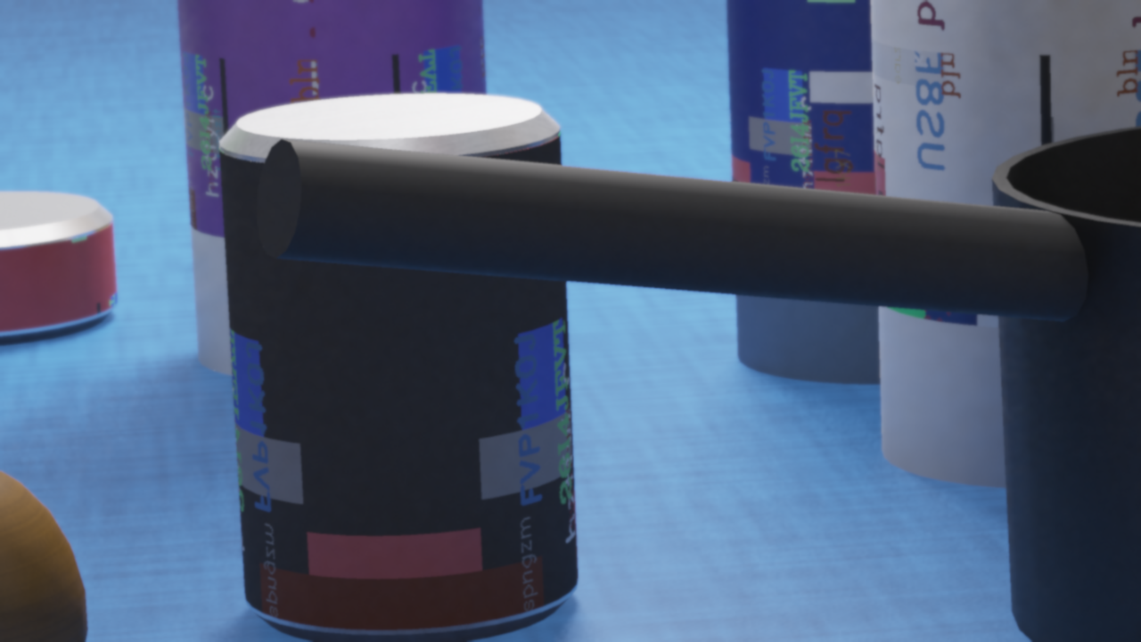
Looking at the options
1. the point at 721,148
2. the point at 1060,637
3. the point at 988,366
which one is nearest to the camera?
the point at 1060,637

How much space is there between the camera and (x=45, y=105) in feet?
5.58

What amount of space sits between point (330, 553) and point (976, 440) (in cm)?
19.6

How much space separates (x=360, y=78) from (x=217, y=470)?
5.55 inches

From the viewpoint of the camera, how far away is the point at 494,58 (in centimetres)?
180.0

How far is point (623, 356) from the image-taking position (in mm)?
1134

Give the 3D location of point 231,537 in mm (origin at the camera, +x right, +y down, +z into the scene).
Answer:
(-81, 52, 943)

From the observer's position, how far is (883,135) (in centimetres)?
97.4

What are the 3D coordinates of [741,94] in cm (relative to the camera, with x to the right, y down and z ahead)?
(4.7, -6.3, 109.5)

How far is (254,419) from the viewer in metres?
0.85

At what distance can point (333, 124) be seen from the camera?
2.771 feet

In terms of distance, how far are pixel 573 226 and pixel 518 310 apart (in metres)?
0.10

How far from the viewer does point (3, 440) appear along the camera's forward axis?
3.470 feet

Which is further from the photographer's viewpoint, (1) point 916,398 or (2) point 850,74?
(2) point 850,74

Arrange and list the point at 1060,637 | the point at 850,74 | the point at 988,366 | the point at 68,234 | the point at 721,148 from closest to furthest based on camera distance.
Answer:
the point at 1060,637 → the point at 988,366 → the point at 850,74 → the point at 68,234 → the point at 721,148

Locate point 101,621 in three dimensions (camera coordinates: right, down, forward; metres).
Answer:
(-0.104, 0.067, 0.874)

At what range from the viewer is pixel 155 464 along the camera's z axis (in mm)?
1023

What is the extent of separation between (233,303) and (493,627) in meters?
0.09

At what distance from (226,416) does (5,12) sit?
102.5 centimetres

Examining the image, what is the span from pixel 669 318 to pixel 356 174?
47.5 cm

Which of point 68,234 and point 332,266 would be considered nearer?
point 332,266

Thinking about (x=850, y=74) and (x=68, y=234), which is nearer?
(x=850, y=74)

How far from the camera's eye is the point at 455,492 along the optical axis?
0.83m
